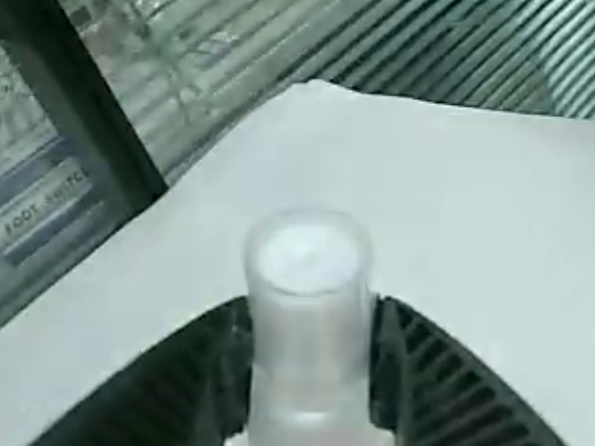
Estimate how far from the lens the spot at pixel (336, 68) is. 35.4 in
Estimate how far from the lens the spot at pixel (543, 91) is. 44.0 in
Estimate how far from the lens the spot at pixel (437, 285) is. 20.1 in
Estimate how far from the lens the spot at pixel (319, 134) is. 27.8 in
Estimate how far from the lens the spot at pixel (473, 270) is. 20.0 in
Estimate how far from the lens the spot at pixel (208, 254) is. 25.1 in
